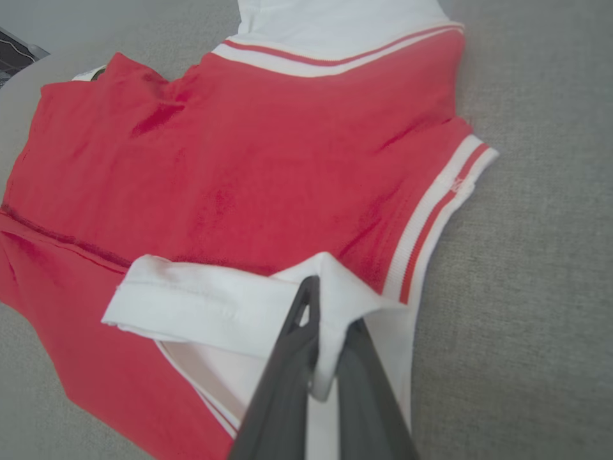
What's the camera depth reading for pixel 116,432, in cm? Just the number.
18
depth of pixel 62,252
I need it in cm. Just the number.
23
Could you estimate how far pixel 239,289 is from the camera, in cm? Just the number.
14
Kindly provide the distance between pixel 352,202 and the folded white sleeve seen at 198,306. I need it in cm. Just the number.
8
how far apart pixel 239,289 and pixel 293,136
I need it in cm. Just the number.
9
